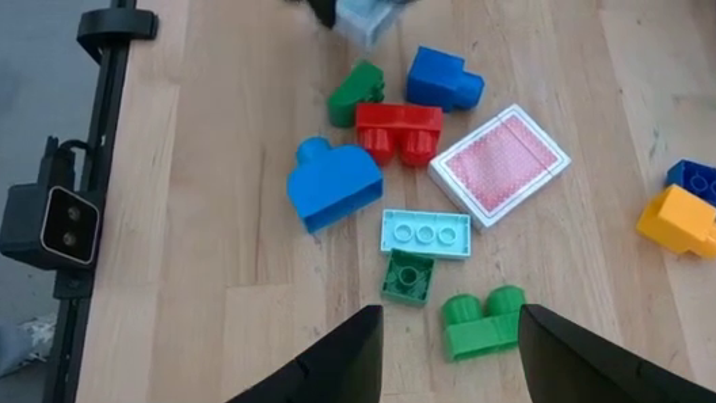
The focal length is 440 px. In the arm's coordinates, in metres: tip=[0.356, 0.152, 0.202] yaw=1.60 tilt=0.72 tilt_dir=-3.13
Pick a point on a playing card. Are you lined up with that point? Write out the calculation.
Playing card: at (506, 158)
Going straight down, the gripper lands at: (418, 377)
Offset right in the picture ≈ 0.067 m
Offset up in the picture ≈ 0.159 m
Picture right, in the arm's axes = (cos(yaw), sin(yaw)) = (cos(1.60), sin(1.60)) = (-0.029, 1.000)
Picture up, in the arm's axes = (-sin(yaw), cos(yaw)) = (-1.000, -0.029)
Move = offset right * picture right + offset up * picture up = 0.067 * (-0.029, 1.000) + 0.159 * (-1.000, -0.029) = (-0.161, 0.062) m
Target = tip + move = (0.356, 0.152) + (-0.161, 0.062) = (0.195, 0.214) m
Distance to move = sqrt((-0.161)^2 + 0.062^2) = 0.173 m
Lined up (within 0.02 m)? 0.173 >= 0.02, so no
